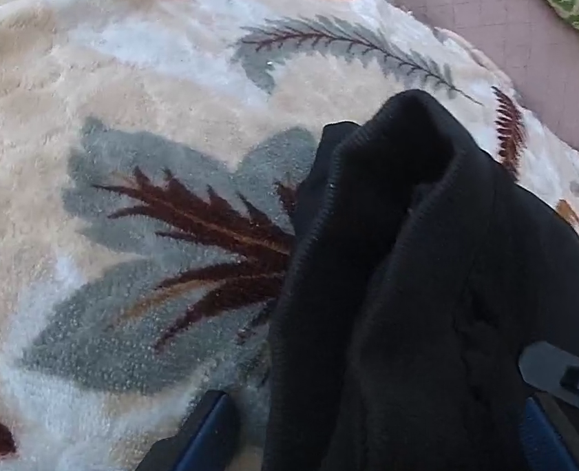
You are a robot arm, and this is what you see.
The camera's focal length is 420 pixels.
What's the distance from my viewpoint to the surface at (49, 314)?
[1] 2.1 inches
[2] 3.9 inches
2
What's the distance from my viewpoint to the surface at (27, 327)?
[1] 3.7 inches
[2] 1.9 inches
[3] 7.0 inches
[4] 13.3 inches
1
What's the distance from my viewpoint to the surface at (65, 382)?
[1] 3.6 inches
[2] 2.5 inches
1
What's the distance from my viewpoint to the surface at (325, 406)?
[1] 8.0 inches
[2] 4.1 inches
2
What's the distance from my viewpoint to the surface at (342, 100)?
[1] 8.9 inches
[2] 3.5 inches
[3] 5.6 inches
1
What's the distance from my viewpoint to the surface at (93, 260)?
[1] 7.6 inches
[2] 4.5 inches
2
